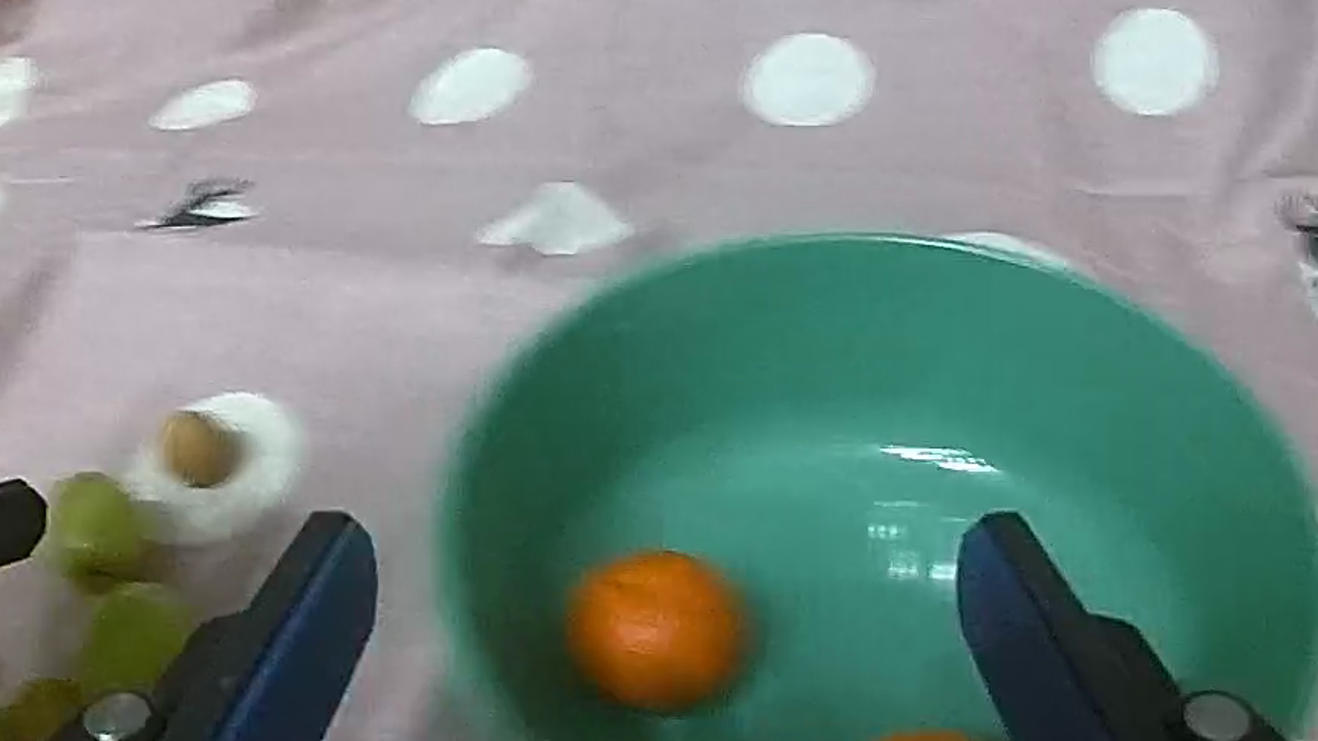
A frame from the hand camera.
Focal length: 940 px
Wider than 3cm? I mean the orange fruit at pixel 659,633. yes
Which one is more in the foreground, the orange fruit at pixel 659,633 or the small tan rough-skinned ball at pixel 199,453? the orange fruit
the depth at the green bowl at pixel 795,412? 0.295m
